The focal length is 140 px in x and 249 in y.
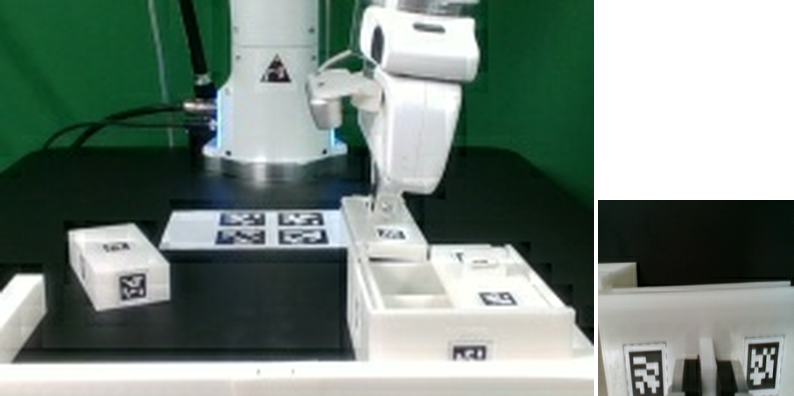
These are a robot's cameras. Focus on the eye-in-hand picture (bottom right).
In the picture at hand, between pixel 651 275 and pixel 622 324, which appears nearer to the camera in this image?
pixel 622 324

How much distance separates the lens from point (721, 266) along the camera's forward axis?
0.142 metres

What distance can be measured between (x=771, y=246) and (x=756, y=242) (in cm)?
1.6

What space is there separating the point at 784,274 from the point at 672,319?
0.121 meters

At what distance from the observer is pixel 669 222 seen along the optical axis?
0.438ft

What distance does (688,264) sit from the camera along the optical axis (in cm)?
13.9

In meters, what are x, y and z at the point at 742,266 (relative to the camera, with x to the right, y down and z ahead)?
(0.046, -0.018, 0.143)

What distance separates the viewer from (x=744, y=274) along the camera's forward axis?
144 millimetres

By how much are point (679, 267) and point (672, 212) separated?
1.19 inches

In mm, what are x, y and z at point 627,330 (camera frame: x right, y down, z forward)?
(-55, 15, 108)

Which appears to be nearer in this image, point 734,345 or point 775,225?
point 734,345

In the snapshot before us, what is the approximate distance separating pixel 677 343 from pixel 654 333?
18mm

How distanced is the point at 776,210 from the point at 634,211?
5.46 inches

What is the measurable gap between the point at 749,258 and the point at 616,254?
0.132 metres

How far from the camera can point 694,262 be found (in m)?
0.139

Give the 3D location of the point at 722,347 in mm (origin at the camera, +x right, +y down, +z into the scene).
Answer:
(21, 24, 114)

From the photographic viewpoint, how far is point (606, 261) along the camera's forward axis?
13.5 centimetres

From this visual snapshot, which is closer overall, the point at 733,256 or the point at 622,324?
the point at 622,324

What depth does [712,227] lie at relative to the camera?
136 mm

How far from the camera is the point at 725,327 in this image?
0.366 feet

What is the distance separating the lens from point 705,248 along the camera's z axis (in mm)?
138
